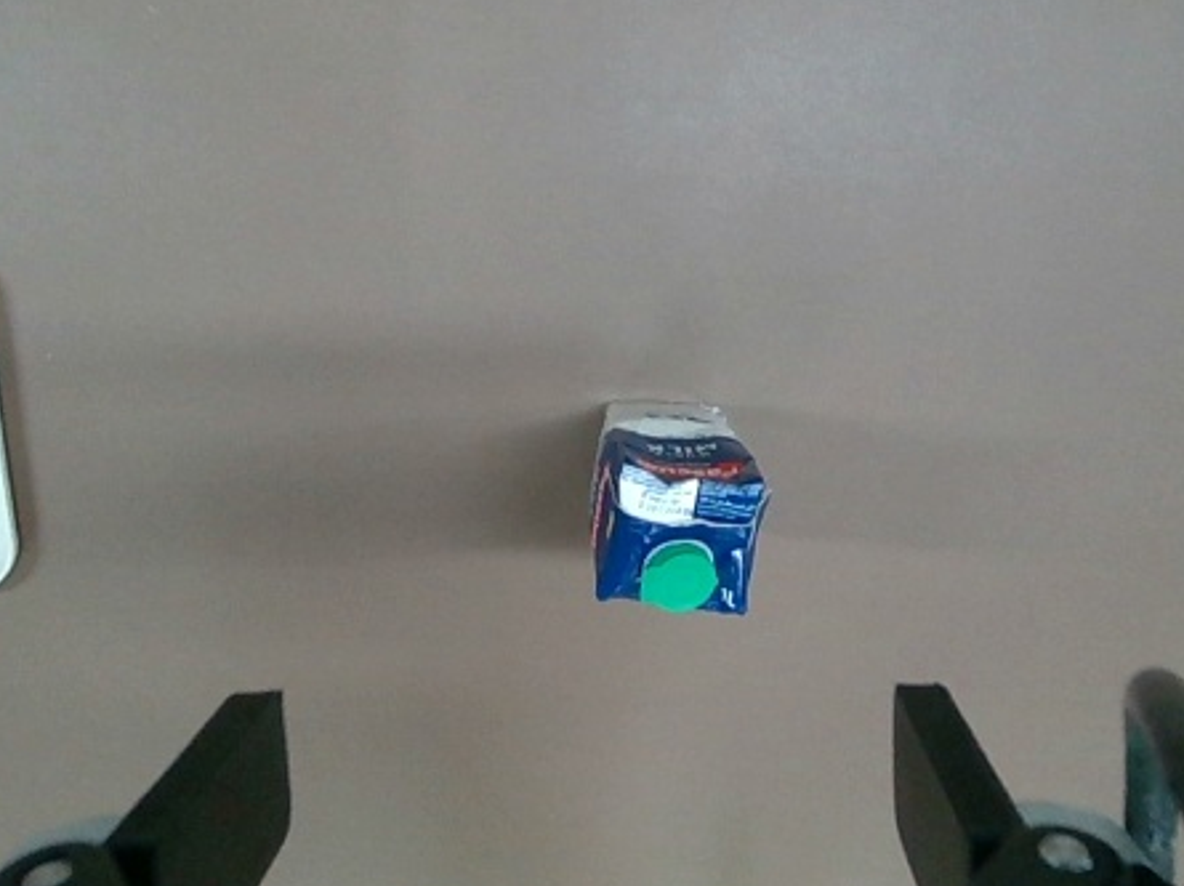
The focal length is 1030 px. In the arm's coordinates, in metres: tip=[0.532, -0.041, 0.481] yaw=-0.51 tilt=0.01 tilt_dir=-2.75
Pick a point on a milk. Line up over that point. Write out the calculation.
Milk: at (679, 544)
Where the gripper would land: (636, 330)
Gap right in the image ~ 0.022 m
Gap up in the image ~ -0.069 m
Image right, in the arm's axes = (cos(yaw), sin(yaw)) = (cos(-0.51), sin(-0.51)) = (0.873, -0.488)
Image up, in the arm's axes = (-sin(yaw), cos(yaw)) = (0.488, 0.873)
Move = gap right * image right + gap up * image up = 0.022 * (0.873, -0.488) + (-0.069) * (0.488, 0.873) = (-0.014, -0.071) m
Target = tip + move = (0.532, -0.041) + (-0.014, -0.071) = (0.518, -0.112) m
Distance to move = sqrt((-0.014)**2 + (-0.071)**2) = 0.072 m
Lined up already (within 0.02 m)? 0.072 >= 0.02, so no
